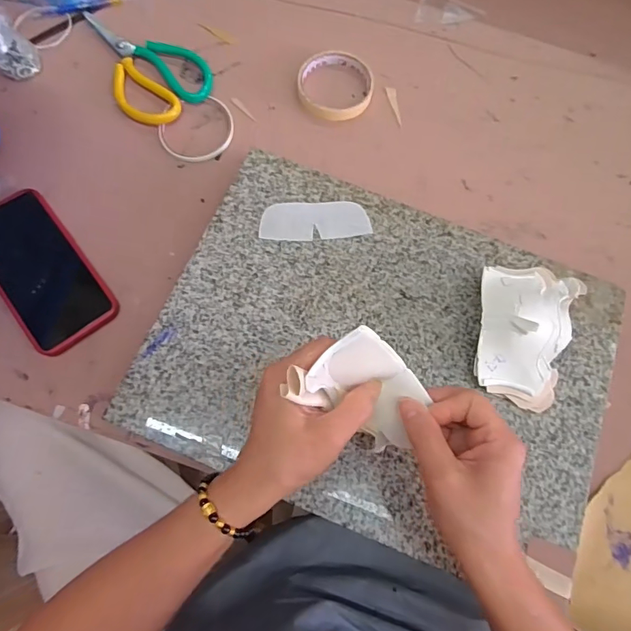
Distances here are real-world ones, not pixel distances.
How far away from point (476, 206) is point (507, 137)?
99mm

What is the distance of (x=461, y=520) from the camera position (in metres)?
0.270

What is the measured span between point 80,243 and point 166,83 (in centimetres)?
21.1

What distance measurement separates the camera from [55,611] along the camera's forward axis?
0.306 meters

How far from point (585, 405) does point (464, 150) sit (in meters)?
0.296

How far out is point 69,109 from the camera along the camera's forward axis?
1.630 feet

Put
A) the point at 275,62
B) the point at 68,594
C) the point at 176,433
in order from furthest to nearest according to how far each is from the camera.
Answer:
1. the point at 275,62
2. the point at 176,433
3. the point at 68,594

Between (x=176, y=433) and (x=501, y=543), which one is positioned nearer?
(x=501, y=543)

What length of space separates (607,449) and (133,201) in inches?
20.33

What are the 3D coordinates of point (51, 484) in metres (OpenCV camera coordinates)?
(-0.268, 0.172, 0.461)

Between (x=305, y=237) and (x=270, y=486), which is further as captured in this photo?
(x=305, y=237)

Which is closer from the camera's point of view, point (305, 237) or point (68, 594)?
point (68, 594)

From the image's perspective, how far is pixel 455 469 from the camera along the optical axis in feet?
0.902

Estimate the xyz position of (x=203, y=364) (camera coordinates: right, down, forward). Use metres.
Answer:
(-0.098, 0.042, 0.396)

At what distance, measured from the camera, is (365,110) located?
0.518m

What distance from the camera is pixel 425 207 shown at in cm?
48.9

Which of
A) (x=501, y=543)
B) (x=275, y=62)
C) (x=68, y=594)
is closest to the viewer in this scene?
(x=501, y=543)

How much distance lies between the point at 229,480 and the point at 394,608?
291 millimetres

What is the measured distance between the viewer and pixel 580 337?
0.423 m

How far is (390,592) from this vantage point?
0.472 m

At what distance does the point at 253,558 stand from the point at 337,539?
0.308ft

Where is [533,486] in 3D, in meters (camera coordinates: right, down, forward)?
(0.182, 0.142, 0.378)

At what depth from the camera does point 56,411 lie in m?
0.402
